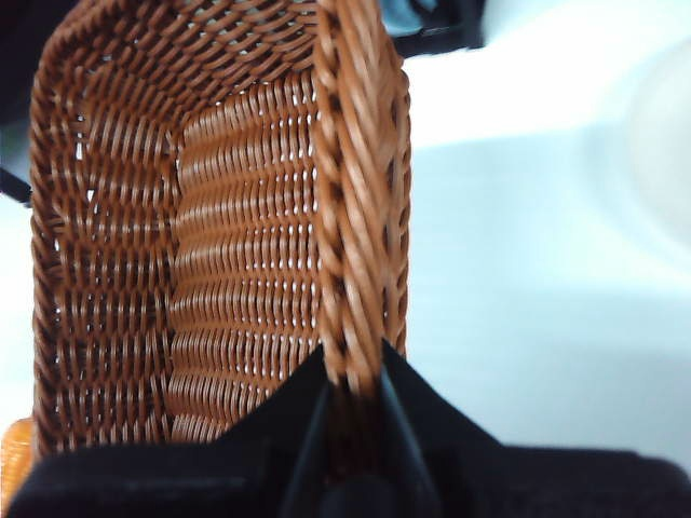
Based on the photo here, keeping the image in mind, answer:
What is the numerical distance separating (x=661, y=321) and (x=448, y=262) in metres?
0.13

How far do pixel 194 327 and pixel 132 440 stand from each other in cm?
5.9

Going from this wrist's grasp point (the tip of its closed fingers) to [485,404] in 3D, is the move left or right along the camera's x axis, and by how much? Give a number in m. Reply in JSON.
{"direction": "right", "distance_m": 0.080}

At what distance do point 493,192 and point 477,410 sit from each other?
0.523 ft

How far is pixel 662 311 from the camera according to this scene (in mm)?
283

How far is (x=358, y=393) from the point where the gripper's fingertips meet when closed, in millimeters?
18

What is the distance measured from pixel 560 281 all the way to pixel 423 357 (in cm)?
10.2

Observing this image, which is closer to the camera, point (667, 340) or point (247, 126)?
point (247, 126)

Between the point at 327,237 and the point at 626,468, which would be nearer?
the point at 626,468

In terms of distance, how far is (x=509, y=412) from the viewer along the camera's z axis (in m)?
0.29

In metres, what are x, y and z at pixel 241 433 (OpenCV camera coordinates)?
(-0.019, 0.030, 0.083)

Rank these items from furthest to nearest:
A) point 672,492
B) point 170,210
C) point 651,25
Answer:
point 651,25, point 170,210, point 672,492

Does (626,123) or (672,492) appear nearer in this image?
(672,492)

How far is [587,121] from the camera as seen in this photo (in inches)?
14.11

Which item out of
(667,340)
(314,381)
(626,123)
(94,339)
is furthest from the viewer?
(626,123)

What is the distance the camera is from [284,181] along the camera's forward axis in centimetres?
20.9

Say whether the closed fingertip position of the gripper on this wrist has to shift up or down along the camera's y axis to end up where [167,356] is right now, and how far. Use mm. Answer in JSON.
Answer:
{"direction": "down", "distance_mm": 21}

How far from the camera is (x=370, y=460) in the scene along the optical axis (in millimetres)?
106

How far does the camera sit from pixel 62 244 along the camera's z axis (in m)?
0.22

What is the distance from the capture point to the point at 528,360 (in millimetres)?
301

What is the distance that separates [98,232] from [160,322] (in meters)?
0.05

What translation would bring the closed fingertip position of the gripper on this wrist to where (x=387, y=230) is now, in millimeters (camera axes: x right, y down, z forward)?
(8, -37, 3)

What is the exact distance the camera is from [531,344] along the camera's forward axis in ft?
1.00

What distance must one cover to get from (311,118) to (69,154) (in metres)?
0.12

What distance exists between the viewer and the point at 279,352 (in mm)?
199

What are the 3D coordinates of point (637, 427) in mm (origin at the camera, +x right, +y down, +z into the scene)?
(152, 92, 263)

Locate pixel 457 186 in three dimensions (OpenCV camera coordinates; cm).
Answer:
(8.1, -5.6, 38.0)
